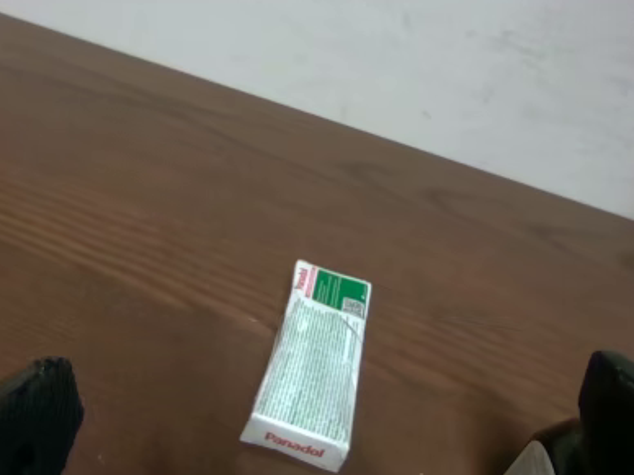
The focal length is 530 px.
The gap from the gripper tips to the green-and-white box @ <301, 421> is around 172 mm.
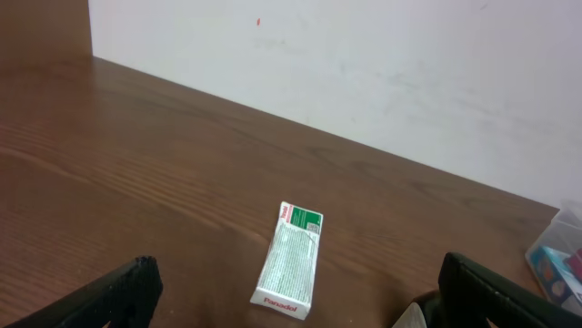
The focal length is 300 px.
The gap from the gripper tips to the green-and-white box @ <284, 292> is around 172 mm.
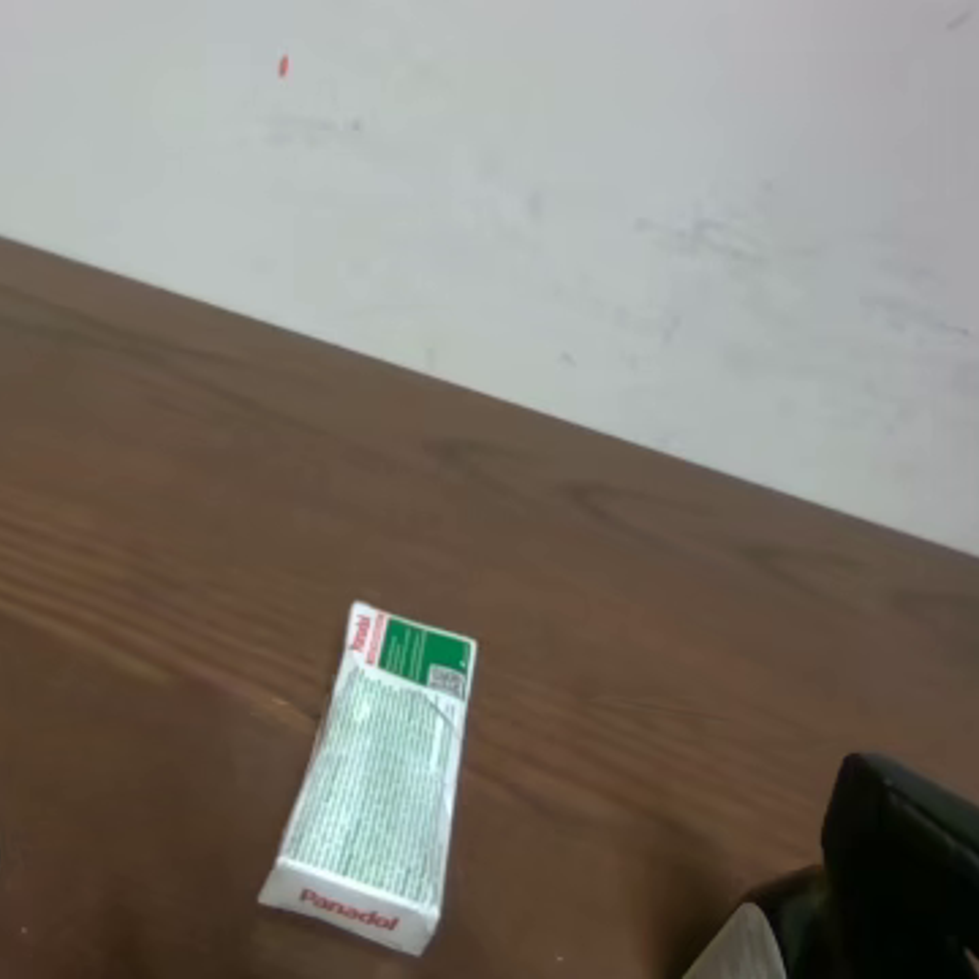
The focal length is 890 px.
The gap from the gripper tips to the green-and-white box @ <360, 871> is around 172 mm.
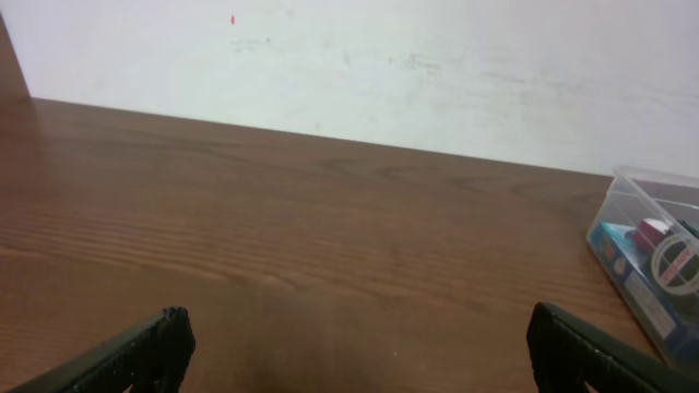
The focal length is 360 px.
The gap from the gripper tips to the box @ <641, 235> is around 396 mm.
